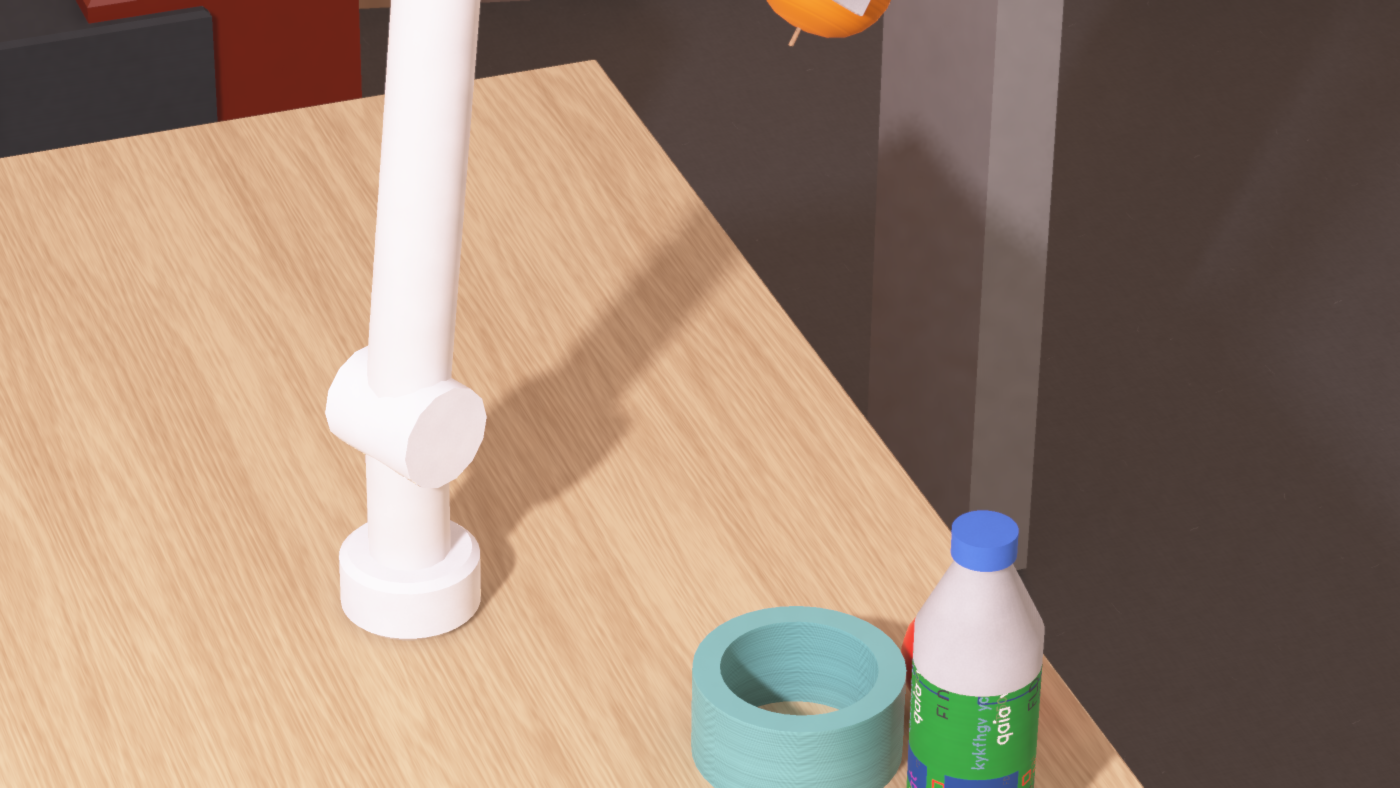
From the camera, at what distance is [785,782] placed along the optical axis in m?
2.050

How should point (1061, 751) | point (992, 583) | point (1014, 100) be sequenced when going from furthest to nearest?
1. point (1014, 100)
2. point (1061, 751)
3. point (992, 583)

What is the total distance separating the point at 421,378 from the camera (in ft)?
6.914

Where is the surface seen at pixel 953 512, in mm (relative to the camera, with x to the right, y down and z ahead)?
(213, 99, 3642)

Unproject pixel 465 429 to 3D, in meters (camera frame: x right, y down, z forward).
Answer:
(-0.115, 0.017, 2.130)

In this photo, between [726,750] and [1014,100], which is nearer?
[726,750]

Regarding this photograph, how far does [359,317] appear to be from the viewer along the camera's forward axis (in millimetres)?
2433

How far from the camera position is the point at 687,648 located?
2171 mm

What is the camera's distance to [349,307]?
2.442m

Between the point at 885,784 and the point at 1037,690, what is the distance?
0.414ft

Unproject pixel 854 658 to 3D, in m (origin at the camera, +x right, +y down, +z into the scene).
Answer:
(0.075, 0.128, 2.106)

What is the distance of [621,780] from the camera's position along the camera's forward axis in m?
2.079

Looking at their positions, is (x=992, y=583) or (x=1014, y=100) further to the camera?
(x=1014, y=100)

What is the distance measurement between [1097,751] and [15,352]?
2.200 feet

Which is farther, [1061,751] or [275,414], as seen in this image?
[275,414]

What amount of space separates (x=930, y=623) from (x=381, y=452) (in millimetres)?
312

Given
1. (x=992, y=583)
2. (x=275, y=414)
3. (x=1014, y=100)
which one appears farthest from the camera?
(x=1014, y=100)

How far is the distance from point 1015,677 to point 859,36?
2.562m

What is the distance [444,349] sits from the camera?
83.01 inches

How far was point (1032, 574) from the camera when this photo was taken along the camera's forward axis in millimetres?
3661

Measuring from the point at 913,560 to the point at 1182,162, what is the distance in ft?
6.821

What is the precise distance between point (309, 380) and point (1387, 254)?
6.390 feet

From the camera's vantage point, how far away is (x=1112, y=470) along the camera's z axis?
3.797 m
